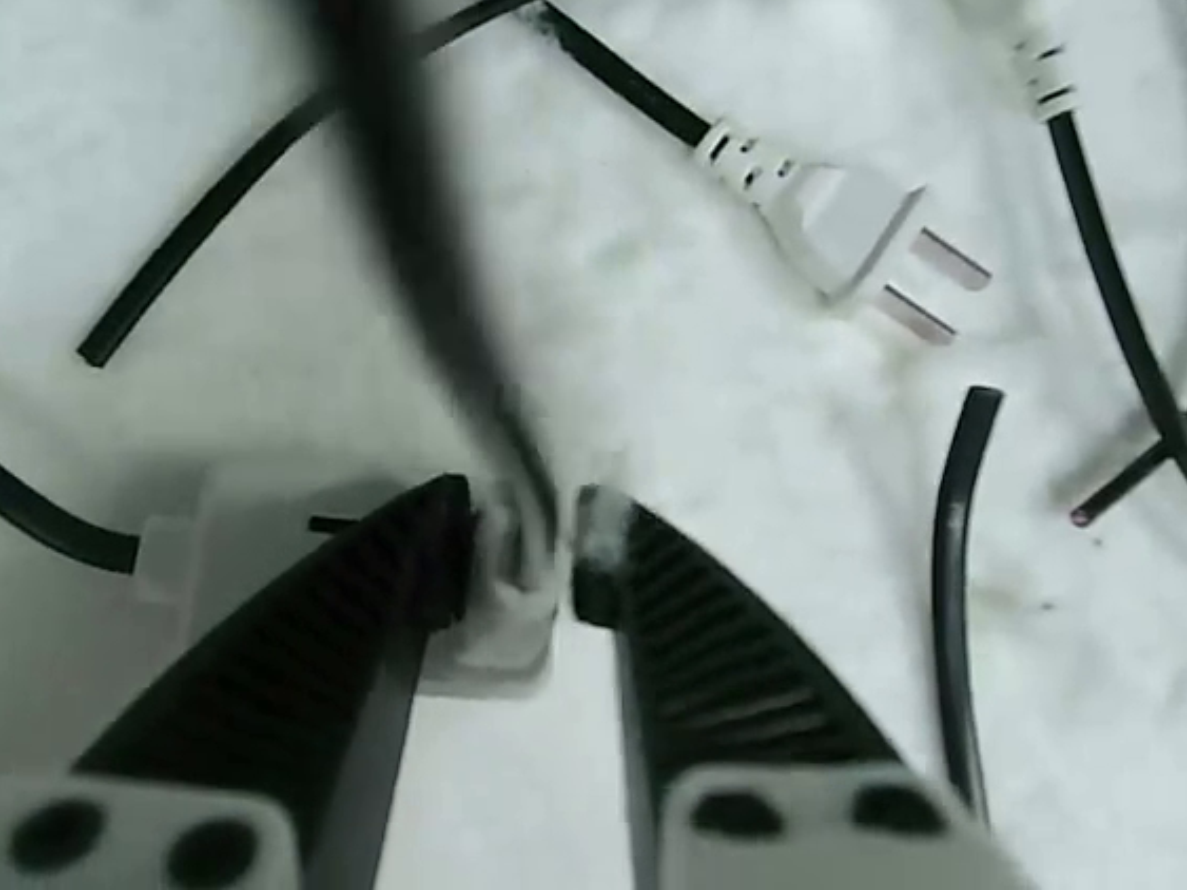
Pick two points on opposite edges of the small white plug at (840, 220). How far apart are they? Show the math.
Actual size: about 2.1 cm
Edge pixels: (815, 287), (859, 170)
Apparent size = sqrt((859 - 815)^2 + (287 - 170)^2) = 125 px
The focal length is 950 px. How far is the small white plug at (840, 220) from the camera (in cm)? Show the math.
Depth = focal length * actual size / apparent size = 950 * 2.1 / 125 = 16.0 cm
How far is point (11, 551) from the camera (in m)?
0.133
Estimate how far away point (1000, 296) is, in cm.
16.5
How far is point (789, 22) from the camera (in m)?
0.167
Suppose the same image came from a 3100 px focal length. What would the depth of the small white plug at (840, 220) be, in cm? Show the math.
Depth = focal length * actual size / apparent size = 3100 * 2.1 / 125 = 52.1 cm
